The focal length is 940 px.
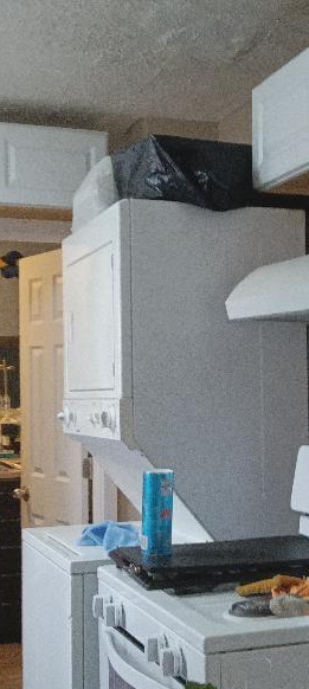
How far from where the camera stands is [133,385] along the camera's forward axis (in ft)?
9.05

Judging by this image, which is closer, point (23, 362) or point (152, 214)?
point (152, 214)

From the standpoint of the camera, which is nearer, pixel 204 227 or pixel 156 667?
pixel 156 667

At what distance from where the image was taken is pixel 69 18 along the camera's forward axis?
8.99ft

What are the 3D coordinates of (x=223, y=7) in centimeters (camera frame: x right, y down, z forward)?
(19, -95, 267)

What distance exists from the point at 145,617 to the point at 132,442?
0.79 m

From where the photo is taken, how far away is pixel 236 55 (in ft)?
10.0

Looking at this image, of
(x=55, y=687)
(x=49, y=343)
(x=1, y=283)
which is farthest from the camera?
(x=1, y=283)

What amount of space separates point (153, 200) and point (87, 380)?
2.20 feet

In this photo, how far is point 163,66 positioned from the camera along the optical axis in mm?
3172

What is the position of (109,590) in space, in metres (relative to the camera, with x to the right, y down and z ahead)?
(-0.11, 0.61, 2.30)

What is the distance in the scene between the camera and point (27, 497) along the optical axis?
4.73 m

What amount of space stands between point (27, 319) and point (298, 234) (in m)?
2.11

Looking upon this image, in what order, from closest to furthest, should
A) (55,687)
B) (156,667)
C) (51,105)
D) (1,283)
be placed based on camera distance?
(156,667) < (55,687) < (51,105) < (1,283)

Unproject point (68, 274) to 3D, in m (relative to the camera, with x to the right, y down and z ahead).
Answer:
(-0.31, -0.25, 3.38)

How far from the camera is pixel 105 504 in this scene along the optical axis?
4096mm

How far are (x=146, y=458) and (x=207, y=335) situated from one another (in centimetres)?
41

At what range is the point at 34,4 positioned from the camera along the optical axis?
264 centimetres

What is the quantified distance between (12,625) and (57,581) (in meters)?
2.44

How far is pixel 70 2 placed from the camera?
8.64ft

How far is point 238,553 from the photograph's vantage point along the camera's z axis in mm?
2333

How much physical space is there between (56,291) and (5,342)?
1.42m

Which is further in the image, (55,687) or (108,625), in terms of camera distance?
(55,687)
